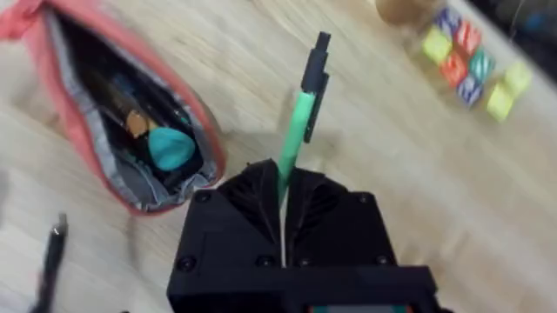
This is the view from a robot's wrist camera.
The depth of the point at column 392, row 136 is 38 centimetres.
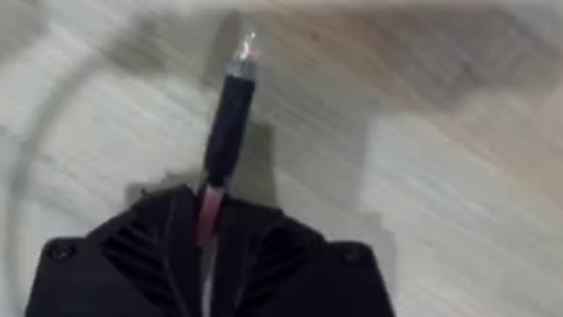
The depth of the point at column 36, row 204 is 22 centimetres.
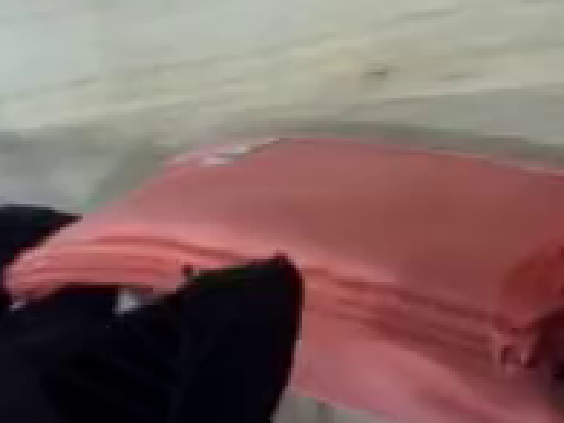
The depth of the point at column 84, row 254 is 31 centimetres.
